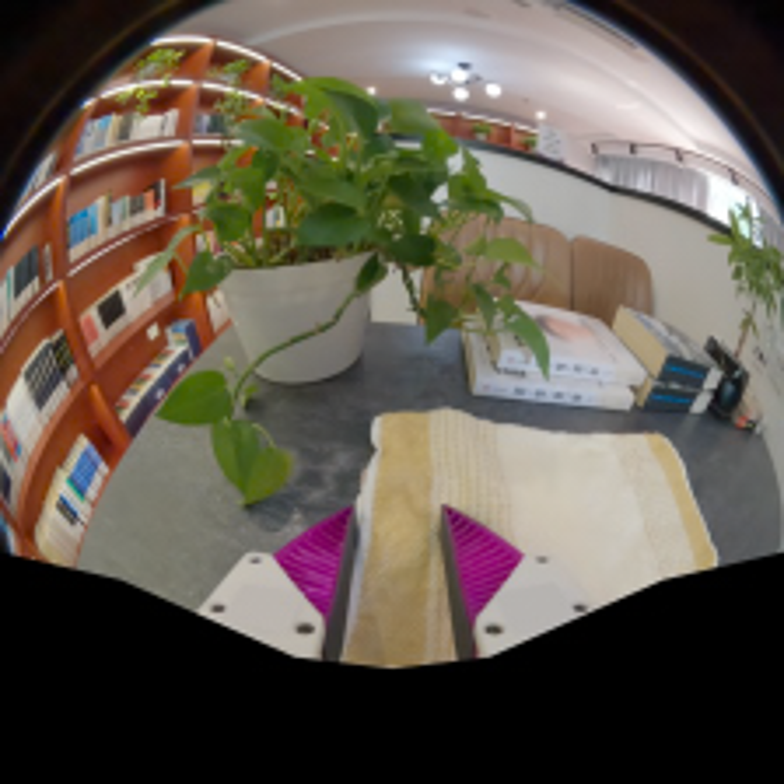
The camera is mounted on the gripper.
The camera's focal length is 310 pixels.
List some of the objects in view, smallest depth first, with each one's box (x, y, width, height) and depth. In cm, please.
- white book: [462, 332, 172, 78], 29.8 cm
- white book: [490, 301, 158, 84], 31.7 cm
- brown leather chair: [420, 217, 150, 91], 72.3 cm
- brown leather chair: [570, 238, 84, 88], 76.0 cm
- white book: [133, 256, 39, 45], 122.9 cm

